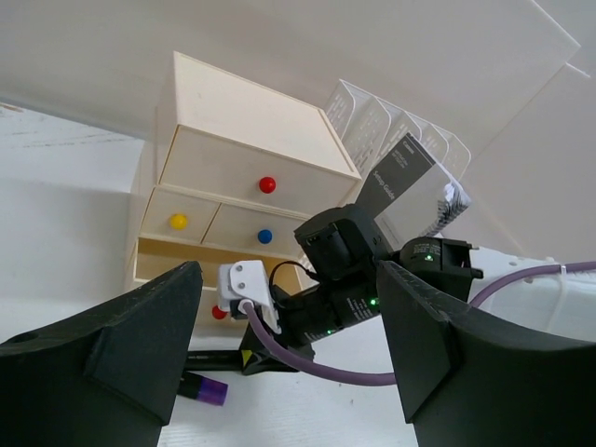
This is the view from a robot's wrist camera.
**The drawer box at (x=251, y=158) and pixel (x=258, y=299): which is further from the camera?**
Farther: the drawer box at (x=251, y=158)

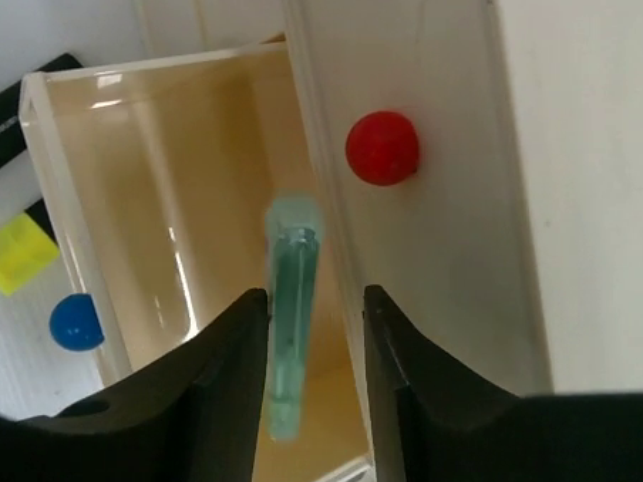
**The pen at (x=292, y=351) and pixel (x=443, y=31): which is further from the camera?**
Farther: the pen at (x=292, y=351)

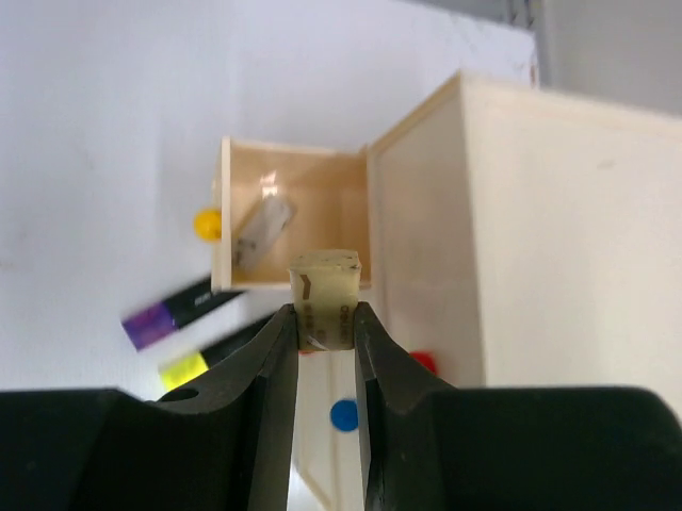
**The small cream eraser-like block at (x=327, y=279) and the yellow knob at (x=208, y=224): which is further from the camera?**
Farther: the yellow knob

